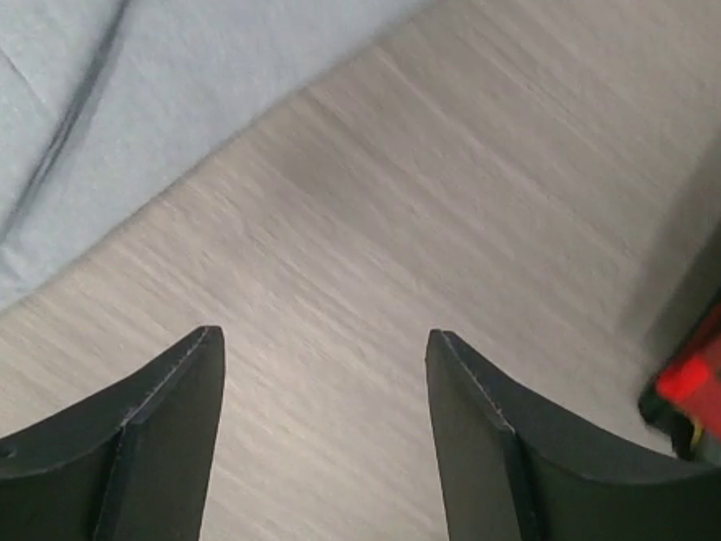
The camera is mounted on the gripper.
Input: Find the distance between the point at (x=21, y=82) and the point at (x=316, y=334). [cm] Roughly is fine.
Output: 17 cm.
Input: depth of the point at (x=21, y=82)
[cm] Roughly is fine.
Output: 27 cm.
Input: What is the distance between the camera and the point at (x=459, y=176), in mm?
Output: 293 mm.
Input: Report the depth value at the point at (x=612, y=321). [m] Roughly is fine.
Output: 0.31 m.
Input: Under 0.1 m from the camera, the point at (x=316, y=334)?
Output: No.
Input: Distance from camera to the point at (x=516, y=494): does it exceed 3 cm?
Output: Yes.
